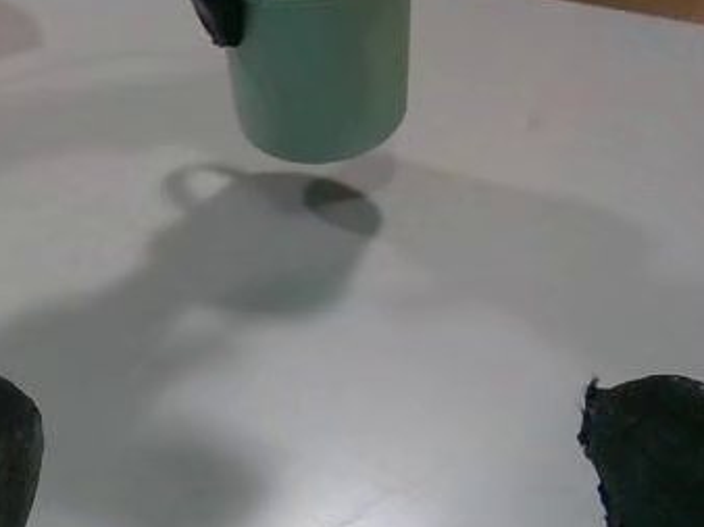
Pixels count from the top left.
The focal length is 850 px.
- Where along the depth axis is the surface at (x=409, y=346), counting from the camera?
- It's roughly 31.2 cm from the lens.
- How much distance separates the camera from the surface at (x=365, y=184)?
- Its depth is about 41.0 cm.
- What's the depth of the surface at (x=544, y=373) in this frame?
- 30.8 cm or so.
